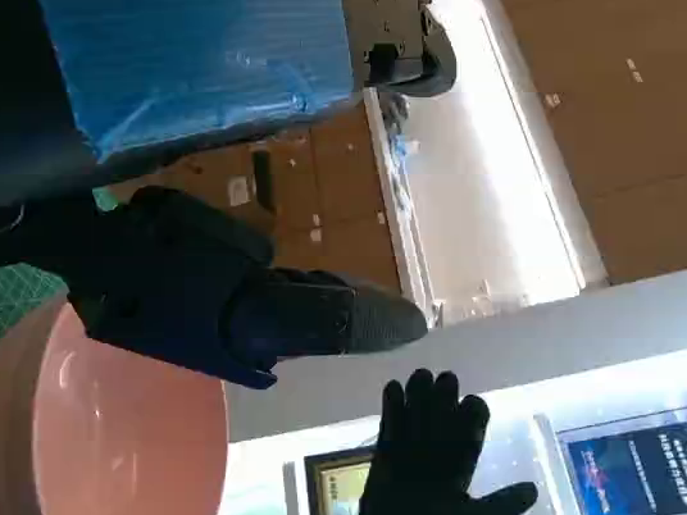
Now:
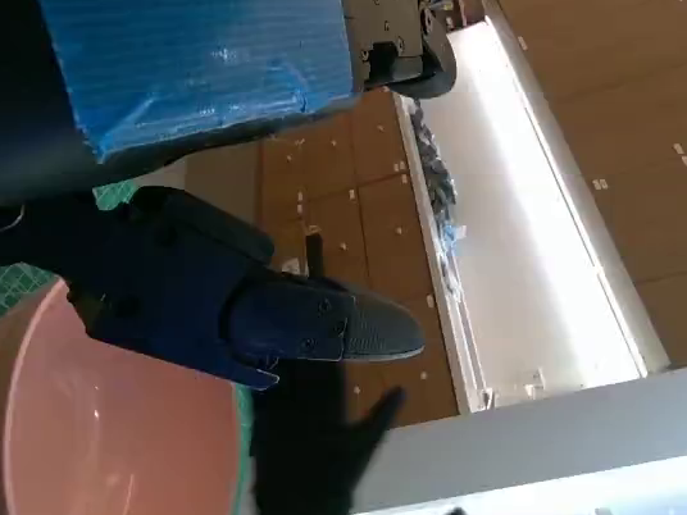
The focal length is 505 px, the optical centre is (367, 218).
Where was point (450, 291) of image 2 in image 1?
[401, 207]
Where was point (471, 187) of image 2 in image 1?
[423, 101]
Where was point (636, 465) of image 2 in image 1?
[576, 375]
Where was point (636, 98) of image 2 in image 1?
[594, 9]
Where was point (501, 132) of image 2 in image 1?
[456, 43]
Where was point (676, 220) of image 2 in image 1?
[623, 138]
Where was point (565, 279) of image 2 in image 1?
[514, 195]
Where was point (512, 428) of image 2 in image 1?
[461, 344]
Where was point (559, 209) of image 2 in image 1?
[511, 125]
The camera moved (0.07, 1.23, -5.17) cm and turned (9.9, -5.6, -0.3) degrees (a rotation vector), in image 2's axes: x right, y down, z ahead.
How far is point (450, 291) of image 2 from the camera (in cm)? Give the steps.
In image 1: (401, 207)
Lens distortion: small
With the camera's turn undone = (401, 207) rotated by (-9.9, 5.6, 0.3) degrees = (452, 296)
Parallax in y = 296 - 291 = 5 px, too small to triangulate
Depth by eye: about 196.7 cm
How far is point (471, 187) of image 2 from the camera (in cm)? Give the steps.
In image 1: (423, 101)
Lens distortion: small
With the camera's turn undone = (423, 101) rotated by (-9.9, 5.6, 0.3) degrees = (472, 190)
Parallax in y = 190 - 187 = 3 px, too small to triangulate
Depth by eye: about 245.6 cm
